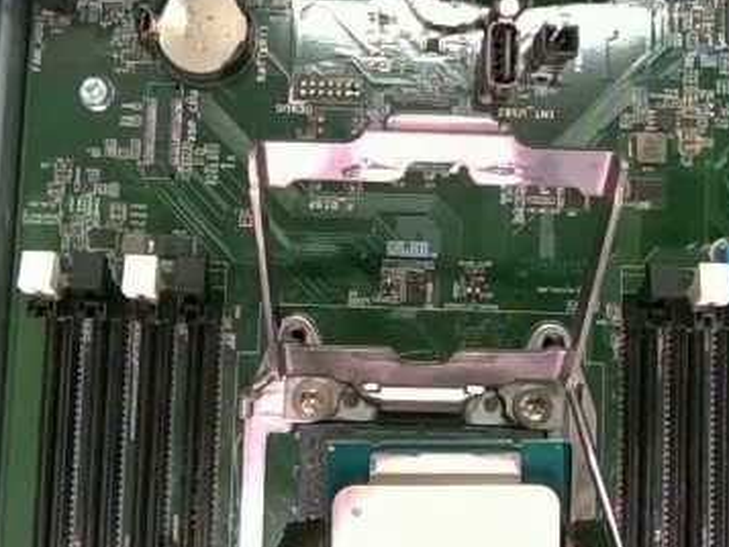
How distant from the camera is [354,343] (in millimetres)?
180

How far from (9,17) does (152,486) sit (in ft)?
0.35

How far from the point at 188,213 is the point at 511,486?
0.293ft

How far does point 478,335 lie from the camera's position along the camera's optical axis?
0.18m

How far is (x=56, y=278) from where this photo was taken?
16.6 centimetres

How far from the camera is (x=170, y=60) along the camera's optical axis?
0.17 metres

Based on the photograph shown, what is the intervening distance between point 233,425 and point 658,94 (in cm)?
11.9

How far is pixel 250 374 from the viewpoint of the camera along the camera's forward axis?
179mm

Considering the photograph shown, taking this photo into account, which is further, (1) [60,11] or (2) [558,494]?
(1) [60,11]

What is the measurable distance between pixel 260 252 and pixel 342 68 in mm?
45

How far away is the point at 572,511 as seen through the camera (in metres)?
0.18

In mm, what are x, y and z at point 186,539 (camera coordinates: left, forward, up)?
(38, 179, -57)

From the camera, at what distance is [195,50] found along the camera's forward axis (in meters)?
0.17

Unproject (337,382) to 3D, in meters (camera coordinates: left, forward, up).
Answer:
(0.005, 0.171, -0.023)

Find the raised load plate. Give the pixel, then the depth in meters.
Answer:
(433, 194), 0.179 meters

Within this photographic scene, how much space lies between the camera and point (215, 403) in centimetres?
17.8

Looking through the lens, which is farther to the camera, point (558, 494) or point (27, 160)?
point (27, 160)
